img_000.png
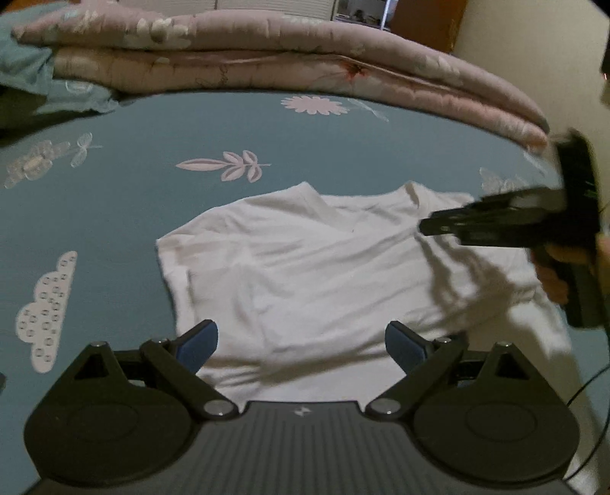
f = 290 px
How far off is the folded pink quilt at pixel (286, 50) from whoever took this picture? 53.9 cm
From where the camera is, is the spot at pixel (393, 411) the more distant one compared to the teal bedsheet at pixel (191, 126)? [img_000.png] No
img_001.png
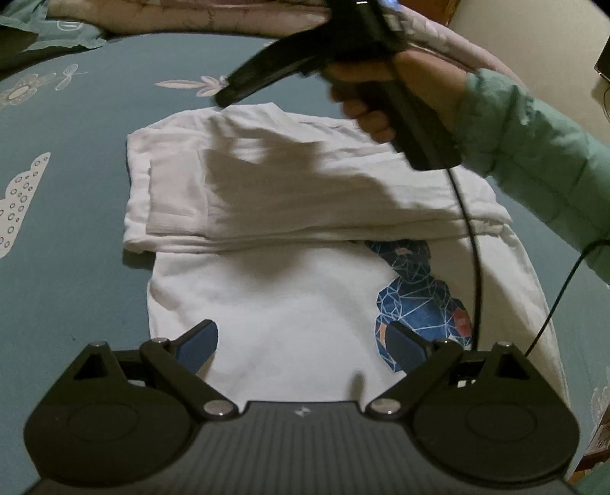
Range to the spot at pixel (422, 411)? 5.5 cm
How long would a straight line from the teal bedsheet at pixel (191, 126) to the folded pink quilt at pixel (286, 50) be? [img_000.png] 32.2 cm
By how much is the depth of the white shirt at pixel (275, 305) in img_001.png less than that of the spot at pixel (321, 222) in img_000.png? 11.8 cm
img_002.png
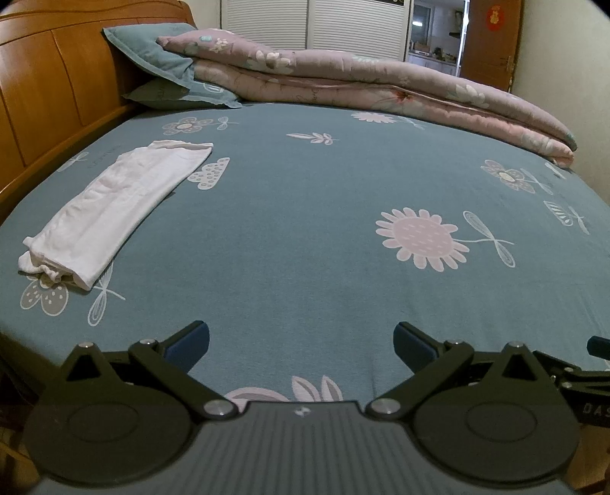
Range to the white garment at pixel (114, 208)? 40.4 cm
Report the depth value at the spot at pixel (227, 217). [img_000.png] 27.5 cm
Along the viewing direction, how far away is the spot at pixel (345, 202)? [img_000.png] 33.4 cm
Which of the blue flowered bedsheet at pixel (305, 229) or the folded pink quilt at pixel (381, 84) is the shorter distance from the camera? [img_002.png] The blue flowered bedsheet
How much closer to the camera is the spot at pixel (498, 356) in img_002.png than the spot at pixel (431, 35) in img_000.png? 166.7 cm
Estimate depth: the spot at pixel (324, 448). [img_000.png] 4.8 cm
